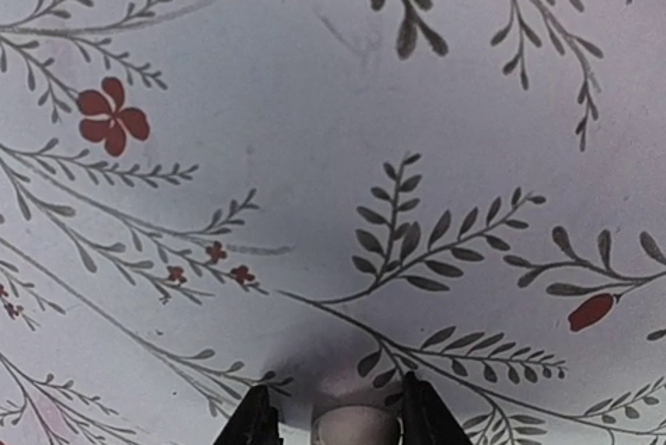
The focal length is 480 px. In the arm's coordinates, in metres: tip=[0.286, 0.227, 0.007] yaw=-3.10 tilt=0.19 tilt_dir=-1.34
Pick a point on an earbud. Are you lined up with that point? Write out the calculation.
Earbud: pixel (354, 438)
Going straight down, the gripper lands at: (339, 403)
Offset right in the picture ≈ 0.003 m
Offset up in the picture ≈ -0.001 m
Picture right, in the arm's axes = (cos(yaw), sin(yaw)) = (cos(-3.10), sin(-3.10)) = (-0.999, -0.042)
Picture up, in the arm's axes = (-sin(yaw), cos(yaw)) = (0.042, -0.999)
Move = offset right * picture right + offset up * picture up = 0.003 * (-0.999, -0.042) + (-0.001) * (0.042, -0.999) = (-0.003, 0.001) m
New position = tip + move = (0.286, 0.227) + (-0.003, 0.001) = (0.283, 0.228) m
Distance to move = sqrt((-0.003)^2 + 0.001^2) = 0.003 m
Lined up (within 0.02 m)? 0.003 < 0.02, so yes
